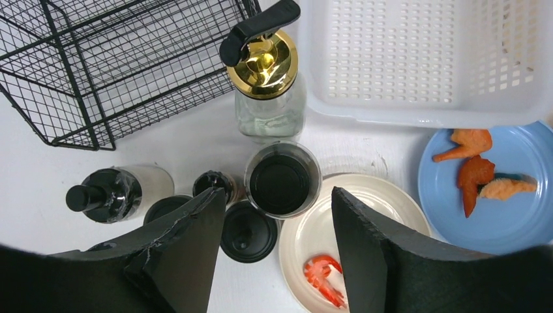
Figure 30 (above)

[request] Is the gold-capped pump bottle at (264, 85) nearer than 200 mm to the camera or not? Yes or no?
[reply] Yes
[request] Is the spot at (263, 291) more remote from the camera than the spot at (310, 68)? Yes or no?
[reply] Yes
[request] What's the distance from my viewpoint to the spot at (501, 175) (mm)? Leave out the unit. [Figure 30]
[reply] 379
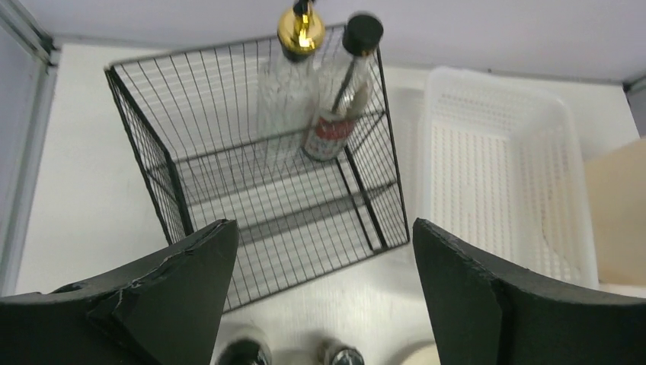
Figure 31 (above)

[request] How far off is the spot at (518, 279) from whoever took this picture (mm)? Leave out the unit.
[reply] 79
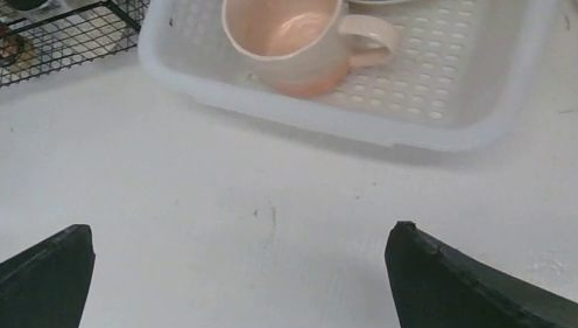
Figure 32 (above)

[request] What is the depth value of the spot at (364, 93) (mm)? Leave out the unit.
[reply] 421
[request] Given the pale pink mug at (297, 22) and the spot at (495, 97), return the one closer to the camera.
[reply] spot at (495, 97)
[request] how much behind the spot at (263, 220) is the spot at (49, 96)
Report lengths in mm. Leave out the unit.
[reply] 99
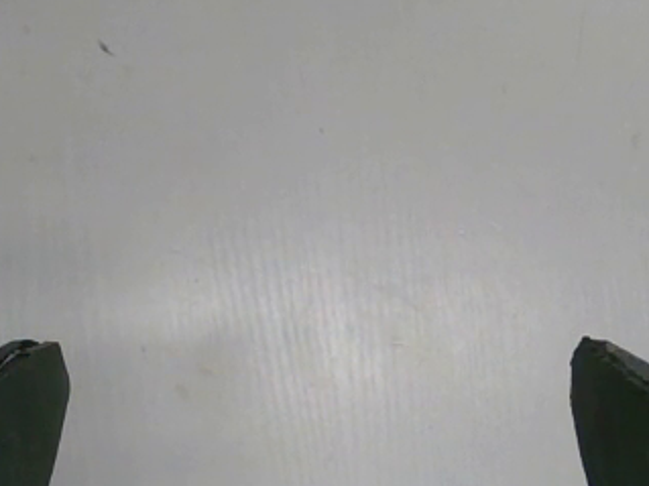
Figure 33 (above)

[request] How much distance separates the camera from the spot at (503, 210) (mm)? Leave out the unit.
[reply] 373
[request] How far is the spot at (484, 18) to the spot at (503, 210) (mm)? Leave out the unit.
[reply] 83
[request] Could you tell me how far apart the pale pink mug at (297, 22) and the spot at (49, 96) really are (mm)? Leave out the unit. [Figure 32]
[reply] 281
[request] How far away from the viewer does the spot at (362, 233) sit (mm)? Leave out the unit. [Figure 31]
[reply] 519
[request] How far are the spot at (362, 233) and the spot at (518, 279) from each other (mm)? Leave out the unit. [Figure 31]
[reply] 443
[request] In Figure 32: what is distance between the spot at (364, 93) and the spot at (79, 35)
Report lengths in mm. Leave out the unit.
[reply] 268
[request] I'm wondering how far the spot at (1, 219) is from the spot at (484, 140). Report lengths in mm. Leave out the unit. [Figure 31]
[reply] 758
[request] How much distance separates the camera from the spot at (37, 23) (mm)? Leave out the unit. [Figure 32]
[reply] 394
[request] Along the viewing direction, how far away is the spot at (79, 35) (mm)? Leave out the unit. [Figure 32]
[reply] 458
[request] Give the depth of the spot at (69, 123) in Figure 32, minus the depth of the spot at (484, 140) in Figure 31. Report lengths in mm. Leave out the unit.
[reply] -108
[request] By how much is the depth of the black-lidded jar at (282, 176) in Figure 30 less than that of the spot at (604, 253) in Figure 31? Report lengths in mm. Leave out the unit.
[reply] 358
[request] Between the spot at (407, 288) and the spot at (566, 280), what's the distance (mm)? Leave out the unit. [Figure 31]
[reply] 231
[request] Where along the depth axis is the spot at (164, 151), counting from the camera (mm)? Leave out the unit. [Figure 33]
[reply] 345
